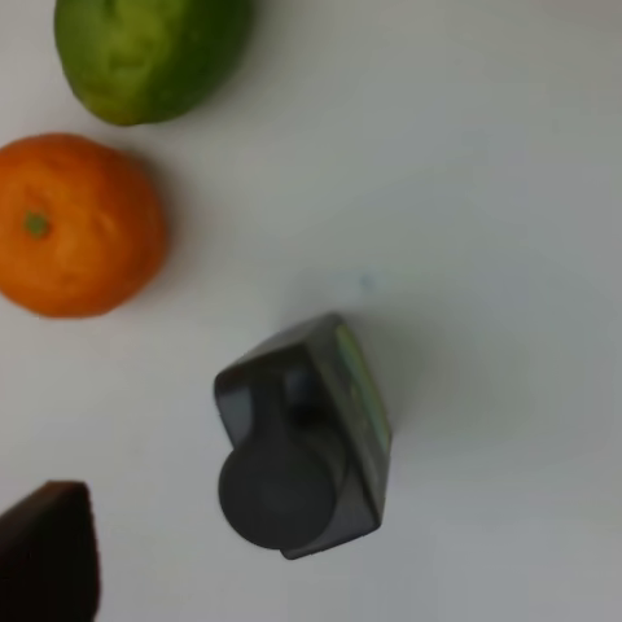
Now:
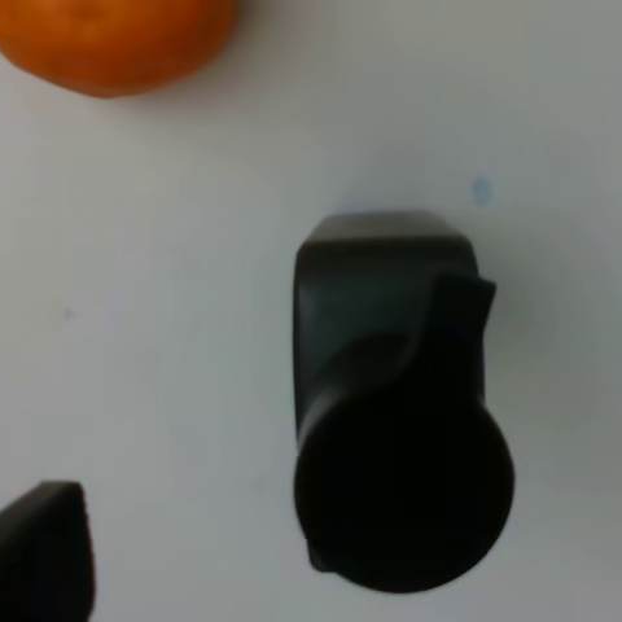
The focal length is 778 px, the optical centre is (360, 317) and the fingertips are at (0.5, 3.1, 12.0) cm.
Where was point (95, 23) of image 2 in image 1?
[73, 283]
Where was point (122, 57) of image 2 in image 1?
[97, 293]
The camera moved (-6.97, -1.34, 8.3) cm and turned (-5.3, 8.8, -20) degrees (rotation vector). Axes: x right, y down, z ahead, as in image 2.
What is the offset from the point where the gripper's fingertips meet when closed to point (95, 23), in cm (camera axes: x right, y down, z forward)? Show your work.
In image 1: (73, 283)
Lens distortion: small
Without the rotation = (73, 283) rotated by (5.3, -8.8, 20) degrees = (-30, 80)
Parallax in x = -30 − 95 = -125 px
Pixels from centre = -30 − 360 = -390 px
Depth = (focal length × move right − pixels from centre × move ahead) ÷ parallax = (778 × (-6.97) − (-390) × 8.3) ÷ (-125) = (-5422.66 − (-3237)) ÷ (-125) = -2185.66 ÷ (-125) = 17.5 cm
Right of the camera = (x − centre x) × depth ÷ focal length = (95 − 360) × 17.5 ÷ 778 = -6.0 cm
Down from the camera = (y − centre y) × depth ÷ focal length = (23 − 317) × 17.5 ÷ 778 = -6.6 cm
From the fingertips = (right, down, depth) − fingertips = (-6.0, -6.6, 17.5) − (0.5, 3.1, 12.0) = (-6.5, -9.7, 5.5) cm
Between the fingers? no
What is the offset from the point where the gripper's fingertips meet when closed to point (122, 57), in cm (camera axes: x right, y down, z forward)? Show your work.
In image 1: (97, 293)
Lens distortion: small
Without the rotation = (97, 293) rotated by (5.3, -8.8, 20) degrees = (-7, 100)
Parallax in x = -7 − 122 = -129 px
Pixels from centre = -7 − 360 = -367 px
Depth = (focal length × move right − pixels from centre × move ahead) ÷ parallax = (778 × (-6.97) − (-367) × 8.3) ÷ (-129) = (-5422.66 − (-3046.1)) ÷ (-129) = -2376.56 ÷ (-129) = 18.4 cm
Right of the camera = (x − centre x) × depth ÷ focal length = (122 − 360) × 18.4 ÷ 778 = -5.6 cm
Down from the camera = (y − centre y) × depth ÷ focal length = (57 − 317) × 18.4 ÷ 778 = -6.1 cm
From the fingertips = (right, down, depth) − fingertips = (-5.6, -6.1, 18.4) − (0.5, 3.1, 12.0) = (-6.1, -9.2, 6.4) cm
Between the fingers? no
